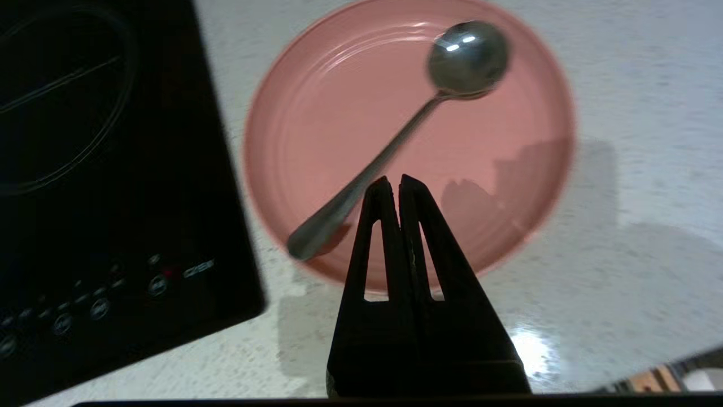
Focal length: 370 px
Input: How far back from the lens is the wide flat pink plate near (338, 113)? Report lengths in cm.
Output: 25.1 centimeters
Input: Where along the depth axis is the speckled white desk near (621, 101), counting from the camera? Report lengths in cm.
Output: 22.3 centimeters
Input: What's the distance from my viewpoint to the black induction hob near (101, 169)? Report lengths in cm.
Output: 27.6 centimeters
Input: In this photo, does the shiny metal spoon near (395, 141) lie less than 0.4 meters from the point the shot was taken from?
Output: Yes
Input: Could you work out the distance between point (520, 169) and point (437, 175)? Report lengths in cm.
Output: 4.9 centimeters
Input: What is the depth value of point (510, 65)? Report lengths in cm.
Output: 22.7 centimeters
